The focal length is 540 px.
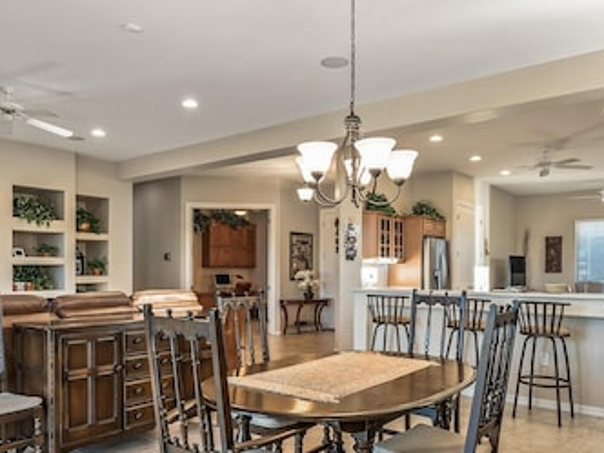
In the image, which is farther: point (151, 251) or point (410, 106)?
point (151, 251)

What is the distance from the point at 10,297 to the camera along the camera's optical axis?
359 centimetres

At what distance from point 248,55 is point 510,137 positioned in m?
3.78

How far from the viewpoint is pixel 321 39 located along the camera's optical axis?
12.8 feet

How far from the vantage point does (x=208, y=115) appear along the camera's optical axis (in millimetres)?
5822

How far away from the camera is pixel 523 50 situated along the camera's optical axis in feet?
13.3

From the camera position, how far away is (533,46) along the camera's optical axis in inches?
157

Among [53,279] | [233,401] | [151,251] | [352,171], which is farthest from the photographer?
[151,251]

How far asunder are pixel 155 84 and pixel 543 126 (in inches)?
164

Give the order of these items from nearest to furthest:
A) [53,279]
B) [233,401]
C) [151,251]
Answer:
1. [233,401]
2. [53,279]
3. [151,251]

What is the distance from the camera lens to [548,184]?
1003 cm

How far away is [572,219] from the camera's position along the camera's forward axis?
36.1 feet

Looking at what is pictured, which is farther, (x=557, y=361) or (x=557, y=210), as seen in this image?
(x=557, y=210)

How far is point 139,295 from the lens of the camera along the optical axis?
5.41 m

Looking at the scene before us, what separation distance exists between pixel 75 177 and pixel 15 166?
85 centimetres

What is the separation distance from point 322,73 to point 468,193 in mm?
5452

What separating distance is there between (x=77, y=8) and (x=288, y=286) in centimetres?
702

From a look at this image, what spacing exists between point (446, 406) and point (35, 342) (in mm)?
2462

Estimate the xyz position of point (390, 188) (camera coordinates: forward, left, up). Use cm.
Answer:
(845, -138, 57)

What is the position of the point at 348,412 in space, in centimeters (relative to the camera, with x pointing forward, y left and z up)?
(186, -17, -66)

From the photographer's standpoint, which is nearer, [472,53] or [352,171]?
[352,171]

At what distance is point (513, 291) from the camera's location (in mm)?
5045

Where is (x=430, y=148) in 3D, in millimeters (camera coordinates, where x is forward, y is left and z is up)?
(7131, -1678, 999)
